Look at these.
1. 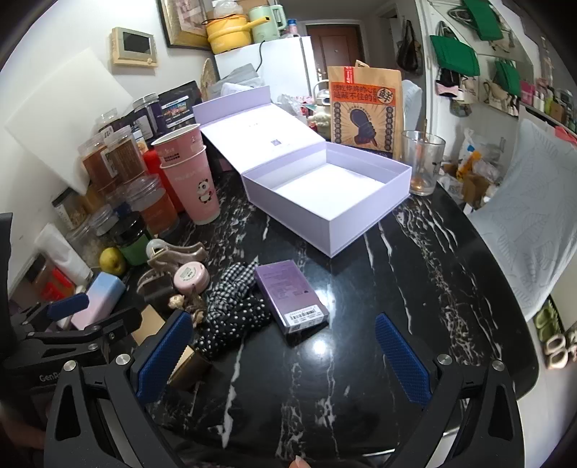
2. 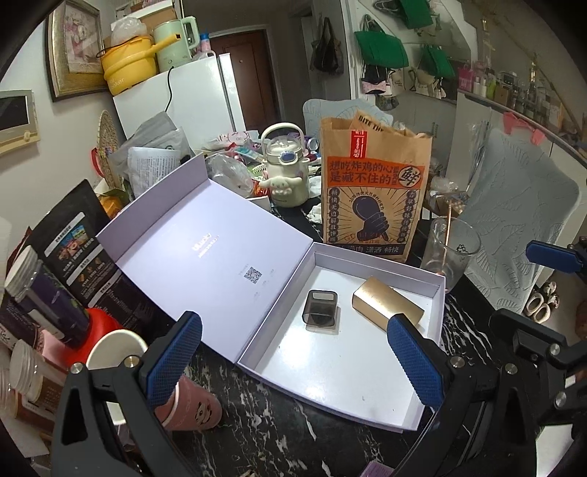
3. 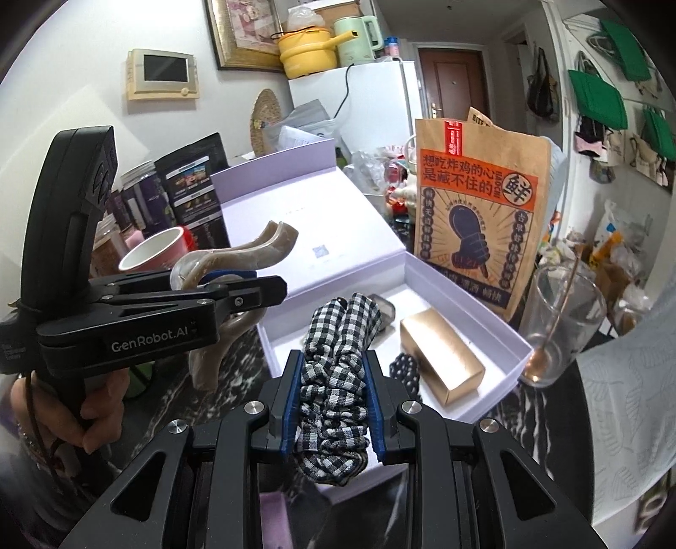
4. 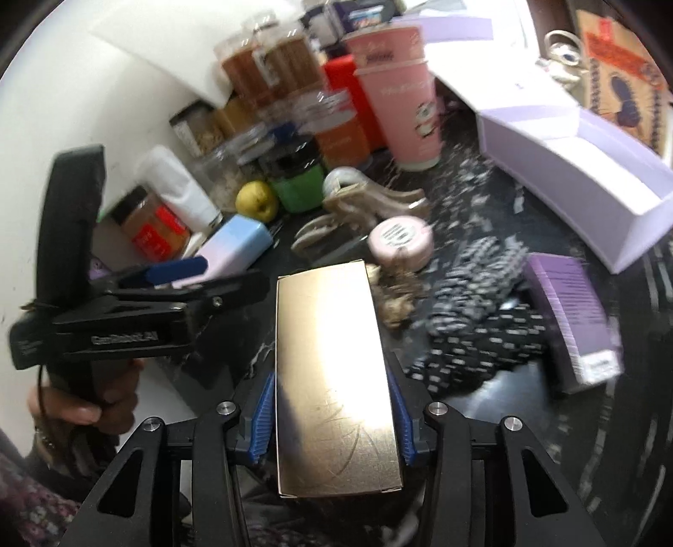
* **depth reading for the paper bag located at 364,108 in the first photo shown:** 37.2cm
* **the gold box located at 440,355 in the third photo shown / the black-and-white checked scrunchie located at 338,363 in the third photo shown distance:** 16.2cm
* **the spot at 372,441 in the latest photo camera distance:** 7.5cm
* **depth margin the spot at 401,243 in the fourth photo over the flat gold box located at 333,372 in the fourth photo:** 9.4cm
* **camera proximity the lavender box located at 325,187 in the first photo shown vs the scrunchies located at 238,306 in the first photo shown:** the scrunchies
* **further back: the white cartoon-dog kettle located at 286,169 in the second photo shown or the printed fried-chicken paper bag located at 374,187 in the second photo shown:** the white cartoon-dog kettle
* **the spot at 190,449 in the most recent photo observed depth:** 5.7cm
